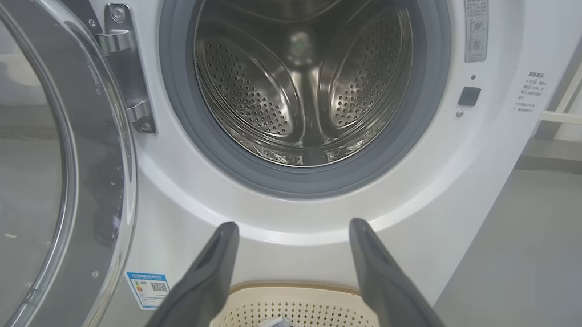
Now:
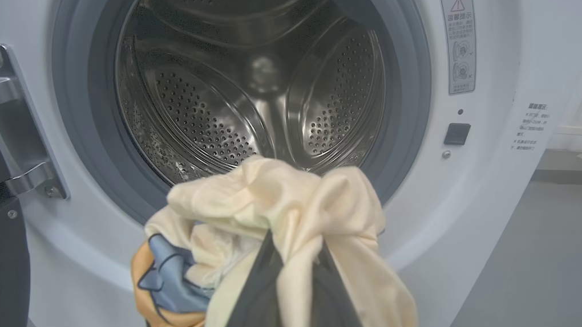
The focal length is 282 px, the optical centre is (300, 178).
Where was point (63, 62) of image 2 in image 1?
[170, 21]
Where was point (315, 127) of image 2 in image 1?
[342, 100]
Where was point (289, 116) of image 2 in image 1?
[320, 88]
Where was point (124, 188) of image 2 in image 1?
[200, 127]
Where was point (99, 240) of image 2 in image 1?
[174, 171]
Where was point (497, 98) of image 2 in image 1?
[504, 66]
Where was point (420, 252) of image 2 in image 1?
[432, 197]
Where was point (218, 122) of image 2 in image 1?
[256, 91]
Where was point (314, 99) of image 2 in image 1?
[343, 74]
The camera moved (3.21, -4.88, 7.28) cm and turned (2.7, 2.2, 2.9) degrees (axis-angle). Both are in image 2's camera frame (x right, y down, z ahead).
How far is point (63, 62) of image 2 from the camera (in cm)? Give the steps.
In image 1: (170, 21)
Lens distortion: too large to triangulate
Depth by eye ≈ 20.6 cm
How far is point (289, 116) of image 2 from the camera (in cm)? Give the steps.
In image 1: (320, 88)
Lens distortion: small
Without the rotation = (320, 88) rotated by (-2.7, -2.2, -2.9) degrees = (305, 102)
Shift in x = 305 - 289 = 16 px
Pixels from centre = 305 - 300 = 5 px
Depth = (focal length * move right - pixels from centre * move ahead) / shift = (282 * 3.21 - 5 * 7.28) / 16 = (905.22 - 36.4) / 16 = 868.82 / 16 = 54.3 cm
